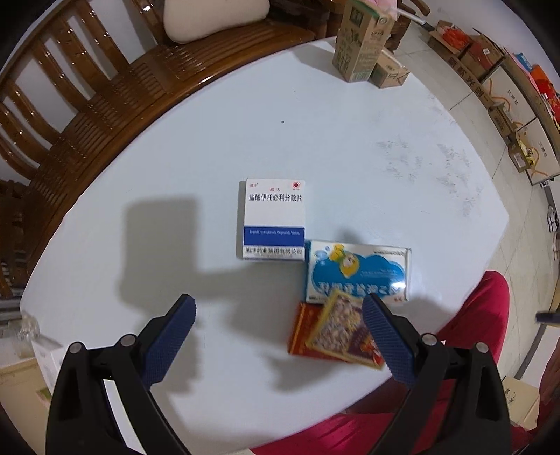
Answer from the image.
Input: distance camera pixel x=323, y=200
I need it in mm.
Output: approximately 230 millimeters
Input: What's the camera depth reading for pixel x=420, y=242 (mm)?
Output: approximately 223 millimeters
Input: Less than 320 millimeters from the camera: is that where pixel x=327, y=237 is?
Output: yes
